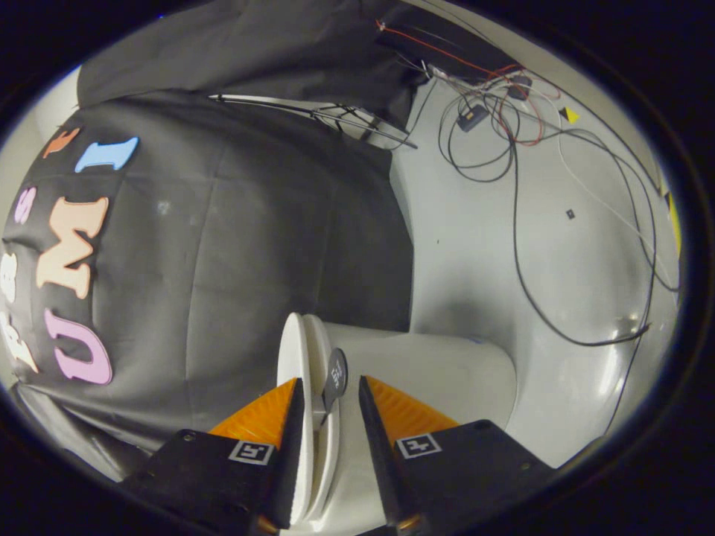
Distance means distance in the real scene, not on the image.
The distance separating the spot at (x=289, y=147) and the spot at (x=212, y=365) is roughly 760 mm.
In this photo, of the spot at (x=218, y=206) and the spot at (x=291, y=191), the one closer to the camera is the spot at (x=218, y=206).
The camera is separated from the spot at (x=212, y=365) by 476 mm.
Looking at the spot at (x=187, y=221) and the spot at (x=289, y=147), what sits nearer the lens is the spot at (x=187, y=221).
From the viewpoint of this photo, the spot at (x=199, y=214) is 499 mm away.
